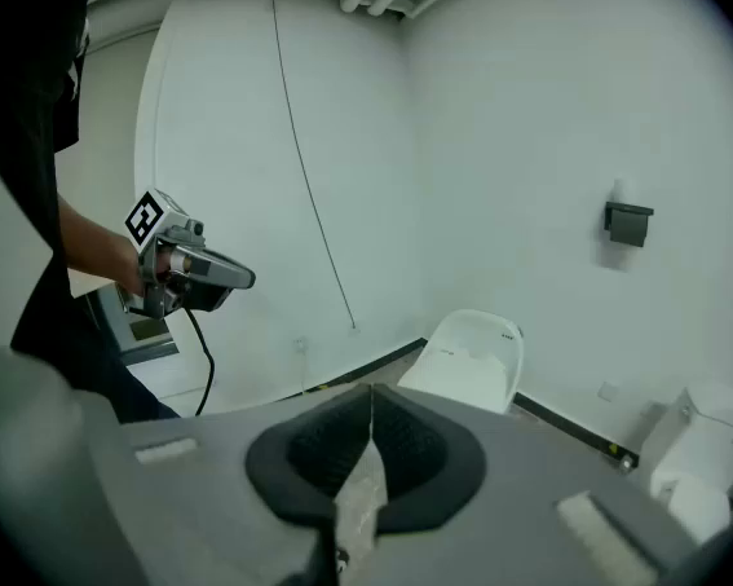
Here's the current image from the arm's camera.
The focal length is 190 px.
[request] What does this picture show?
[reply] A wide-angle view of a white-walled room, with a person in dark clothes at the left holding a grey device, white furnishings near the floor, a dark holder on the wall, and dark gripper jaws in the foreground.
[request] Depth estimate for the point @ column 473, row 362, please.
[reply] 73 centimeters
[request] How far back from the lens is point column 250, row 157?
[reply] 72 centimeters
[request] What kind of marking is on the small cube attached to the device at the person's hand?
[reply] a black-and-white square marker
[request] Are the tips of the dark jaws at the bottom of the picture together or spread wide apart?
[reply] together
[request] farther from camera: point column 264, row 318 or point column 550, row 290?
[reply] point column 264, row 318
